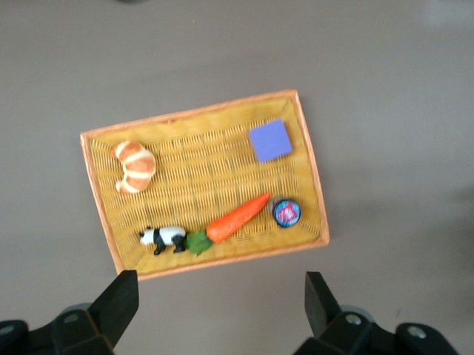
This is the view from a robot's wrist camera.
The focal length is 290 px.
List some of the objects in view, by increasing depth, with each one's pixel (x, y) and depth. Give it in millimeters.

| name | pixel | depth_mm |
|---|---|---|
| small round tin | [286, 211] | 489 |
| blue square block | [269, 141] | 500 |
| toy croissant | [138, 163] | 515 |
| orange toy carrot | [221, 229] | 536 |
| black and white toy animal | [162, 237] | 545 |
| yellow wicker basket | [207, 166] | 566 |

